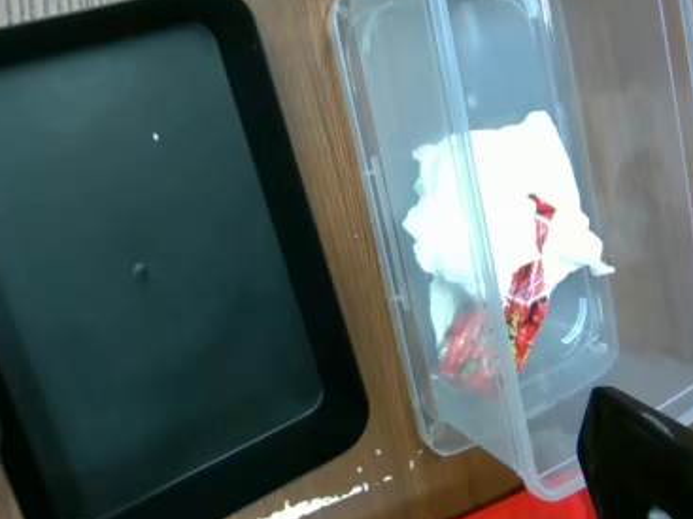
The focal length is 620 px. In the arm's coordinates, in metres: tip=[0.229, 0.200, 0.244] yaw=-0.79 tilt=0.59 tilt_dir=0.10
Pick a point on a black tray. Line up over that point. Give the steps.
Black tray: at (80, 133)
Spot straight below the gripper: (100, 259)
Error right in the image: about -0.011 m
Error up in the image: about 0.067 m
Image right, in the arm's axes = (cos(yaw), sin(yaw)) = (cos(-0.79), sin(-0.79)) = (0.704, -0.710)
Image up, in the arm's axes = (-sin(yaw), cos(yaw)) = (0.710, 0.704)
Move = error right * image right + error up * image up = -0.011 * (0.704, -0.710) + 0.067 * (0.710, 0.704) = (0.040, 0.055) m
New position = tip + move = (0.229, 0.200) + (0.040, 0.055) = (0.269, 0.255) m
Distance to move = sqrt(0.040^2 + 0.055^2) = 0.068 m
Lined up to begin with (within 0.02 m)? 0.068 >= 0.02, so no
